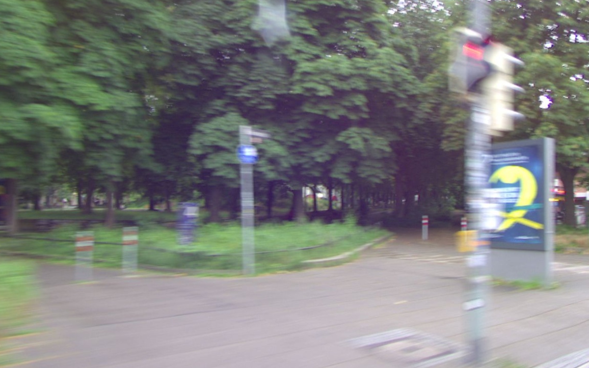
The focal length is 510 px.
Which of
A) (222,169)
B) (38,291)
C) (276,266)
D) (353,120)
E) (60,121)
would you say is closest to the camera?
(38,291)

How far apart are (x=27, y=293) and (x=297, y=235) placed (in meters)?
8.04

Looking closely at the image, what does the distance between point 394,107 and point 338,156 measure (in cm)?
395

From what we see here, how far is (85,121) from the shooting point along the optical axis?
1694 centimetres

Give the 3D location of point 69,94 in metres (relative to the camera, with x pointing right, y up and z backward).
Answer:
(-7.47, 2.86, -16.33)

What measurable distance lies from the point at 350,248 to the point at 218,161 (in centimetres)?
762

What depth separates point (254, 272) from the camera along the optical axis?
1100 cm

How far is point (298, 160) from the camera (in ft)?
74.2

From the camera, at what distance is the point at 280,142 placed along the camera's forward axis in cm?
2226

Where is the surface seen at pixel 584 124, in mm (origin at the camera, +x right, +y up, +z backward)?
(10126, 1970, -18691)

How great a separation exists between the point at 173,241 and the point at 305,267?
4180 mm

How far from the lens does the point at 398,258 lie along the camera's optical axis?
1338 cm

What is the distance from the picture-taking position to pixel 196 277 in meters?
9.95

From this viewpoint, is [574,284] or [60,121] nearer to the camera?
[574,284]

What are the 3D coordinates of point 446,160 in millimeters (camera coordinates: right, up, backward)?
(9400, 1428, -32635)

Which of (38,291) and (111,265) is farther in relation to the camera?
(111,265)

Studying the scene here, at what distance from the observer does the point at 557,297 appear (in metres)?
7.85

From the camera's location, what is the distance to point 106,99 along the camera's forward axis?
17.1 m

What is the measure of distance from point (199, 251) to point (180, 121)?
15.5 m

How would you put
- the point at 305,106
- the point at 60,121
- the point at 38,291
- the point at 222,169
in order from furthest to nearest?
the point at 305,106 → the point at 222,169 → the point at 60,121 → the point at 38,291

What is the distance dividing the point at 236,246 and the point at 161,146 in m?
14.5

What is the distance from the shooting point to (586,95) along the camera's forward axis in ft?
57.8

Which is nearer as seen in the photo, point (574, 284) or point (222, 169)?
point (574, 284)
